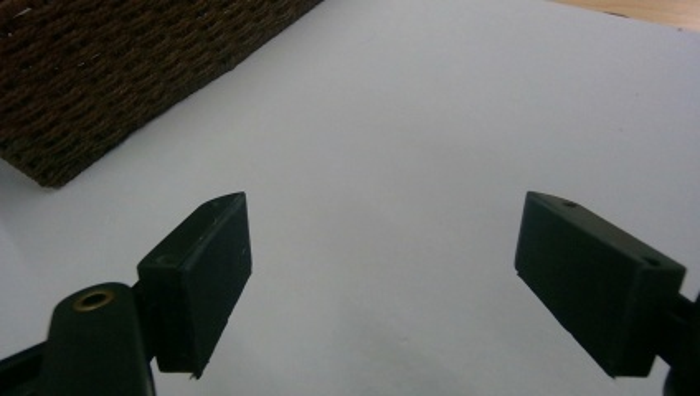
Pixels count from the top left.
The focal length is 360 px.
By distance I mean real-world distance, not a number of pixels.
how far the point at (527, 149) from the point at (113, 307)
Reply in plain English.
As the crow flies, the point at (527, 149) to the point at (113, 307) is 252 millimeters.

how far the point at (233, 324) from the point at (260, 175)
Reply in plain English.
As the crow flies, the point at (233, 324) to the point at (260, 175) is 109 millimeters.

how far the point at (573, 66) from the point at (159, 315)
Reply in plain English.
As the crow flies, the point at (573, 66) to the point at (159, 315) is 328 millimeters.

